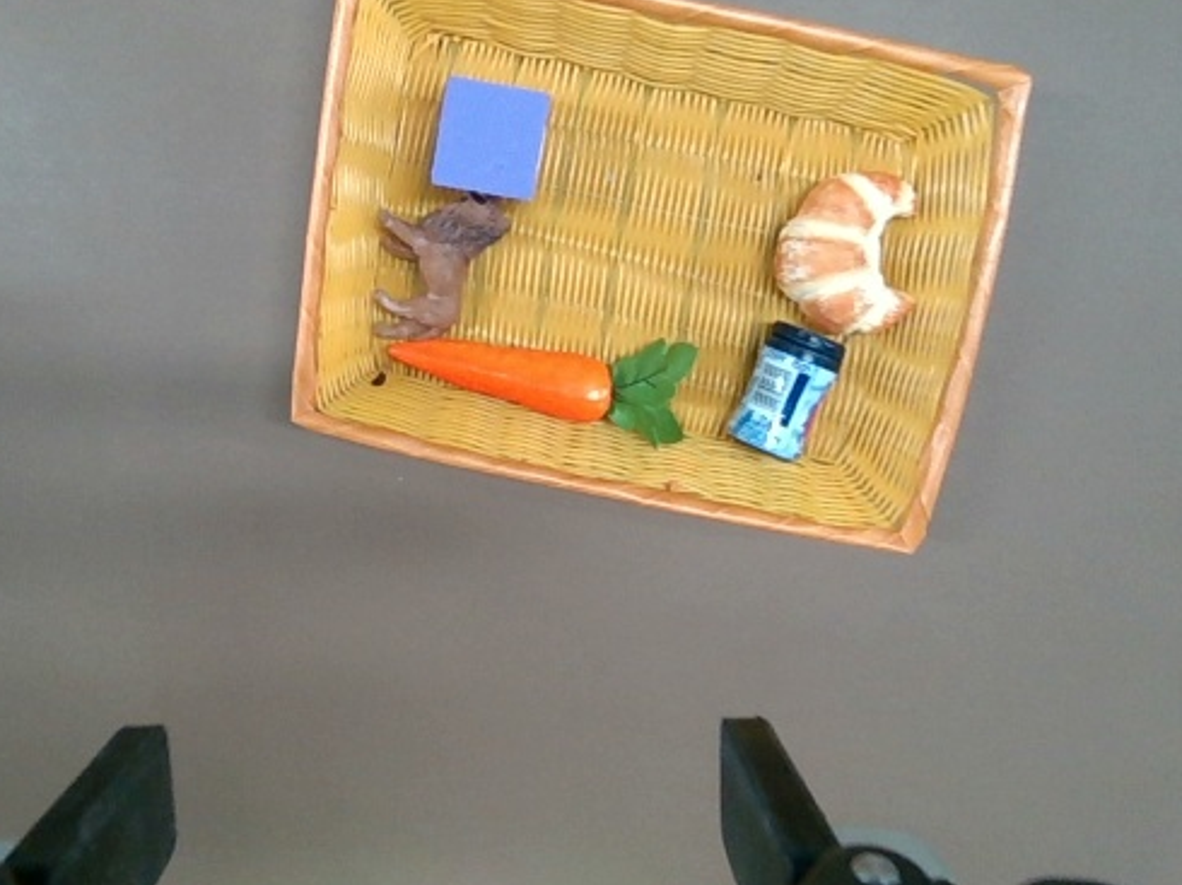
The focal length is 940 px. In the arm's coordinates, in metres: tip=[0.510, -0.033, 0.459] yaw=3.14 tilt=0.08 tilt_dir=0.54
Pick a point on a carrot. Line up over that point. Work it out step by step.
Carrot: at (563, 384)
Going straight down, the gripper lands at: (535, 383)
Error right in the picture ≈ 0.018 m
Error up in the picture ≈ -0.001 m
Picture right, in the arm's axes = (cos(yaw), sin(yaw)) = (cos(3.14), sin(3.14)) = (-1.000, 0.002)
Picture up, in the arm's axes = (-sin(yaw), cos(yaw)) = (-0.002, -1.000)
Move = error right · picture right + error up · picture up = 0.018 · (-1.000, 0.002) + (-0.001) · (-0.002, -1.000) = (-0.018, 0.001) m
Target = tip + move = (0.510, -0.033) + (-0.018, 0.001) = (0.492, -0.032) m
Length of the move = √((-0.018)² + 0.001²) = 0.018 m
Lined up before the move (within 0.02 m)? 0.018 < 0.02, so yes
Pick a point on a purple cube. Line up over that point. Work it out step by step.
Purple cube: at (493, 126)
Going straight down, the gripper lands at: (535, 383)
Error right in the picture ≈ -0.021 m
Error up in the picture ≈ 0.151 m
Picture right, in the arm's axes = (cos(yaw), sin(yaw)) = (cos(3.14), sin(3.14)) = (-1.000, 0.002)
Picture up, in the arm's axes = (-sin(yaw), cos(yaw)) = (-0.002, -1.000)
Move = error right · picture right + error up · picture up = -0.021 · (-1.000, 0.002) + 0.151 · (-0.002, -1.000) = (0.021, -0.151) m
Target = tip + move = (0.510, -0.033) + (0.021, -0.151) = (0.531, -0.184) m
Length of the move = √(0.021² + (-0.151)²) = 0.152 m
Lined up before the move (within 0.02 m)? 0.152 ≥ 0.02, so no
